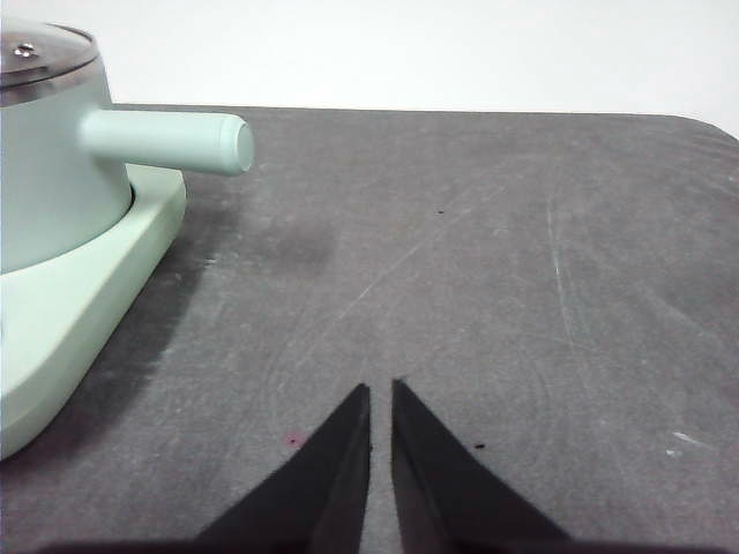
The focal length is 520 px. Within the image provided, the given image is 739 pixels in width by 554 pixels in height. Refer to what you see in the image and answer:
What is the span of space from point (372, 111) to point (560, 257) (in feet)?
1.268

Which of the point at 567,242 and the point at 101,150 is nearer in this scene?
the point at 101,150

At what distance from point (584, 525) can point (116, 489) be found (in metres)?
0.203

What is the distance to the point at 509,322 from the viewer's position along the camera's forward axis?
0.333 meters

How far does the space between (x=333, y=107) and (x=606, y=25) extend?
0.352 metres

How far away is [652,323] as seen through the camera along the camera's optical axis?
337 millimetres

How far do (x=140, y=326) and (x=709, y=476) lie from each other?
1.034ft

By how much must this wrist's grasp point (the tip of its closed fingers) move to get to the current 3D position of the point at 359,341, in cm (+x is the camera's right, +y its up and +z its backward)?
(-1.3, -1.0, -19.1)

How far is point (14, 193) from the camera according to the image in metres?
0.252

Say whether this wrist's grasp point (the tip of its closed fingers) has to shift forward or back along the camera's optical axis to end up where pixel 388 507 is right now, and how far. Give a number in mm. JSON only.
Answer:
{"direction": "forward", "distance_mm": 104}

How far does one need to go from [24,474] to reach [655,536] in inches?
10.84

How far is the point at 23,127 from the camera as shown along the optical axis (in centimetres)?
24.3

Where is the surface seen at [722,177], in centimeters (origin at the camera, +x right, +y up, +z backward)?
(35.6, 10.2, -54.2)

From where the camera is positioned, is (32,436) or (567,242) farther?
(567,242)

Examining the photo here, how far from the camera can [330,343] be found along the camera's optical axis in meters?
0.312

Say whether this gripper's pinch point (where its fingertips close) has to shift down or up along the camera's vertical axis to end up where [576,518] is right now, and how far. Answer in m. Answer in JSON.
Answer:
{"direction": "down", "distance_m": 0.075}

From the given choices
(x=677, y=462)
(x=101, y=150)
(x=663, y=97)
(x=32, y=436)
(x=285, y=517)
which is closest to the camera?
(x=285, y=517)

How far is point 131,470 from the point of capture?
9.31 inches

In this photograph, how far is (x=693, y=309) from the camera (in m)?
0.351

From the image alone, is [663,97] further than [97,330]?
Yes

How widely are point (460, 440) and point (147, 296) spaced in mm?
221

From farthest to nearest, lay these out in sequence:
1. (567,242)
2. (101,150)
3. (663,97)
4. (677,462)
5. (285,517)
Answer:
(663,97) → (567,242) → (101,150) → (677,462) → (285,517)

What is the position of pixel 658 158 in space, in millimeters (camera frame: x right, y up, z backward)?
(311, 130, -581)

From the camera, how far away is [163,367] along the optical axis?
0.951 ft

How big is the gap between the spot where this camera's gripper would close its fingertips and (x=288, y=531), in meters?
0.057

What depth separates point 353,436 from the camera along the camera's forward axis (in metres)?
0.093

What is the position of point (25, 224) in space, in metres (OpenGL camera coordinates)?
(-0.176, 0.025, -0.261)
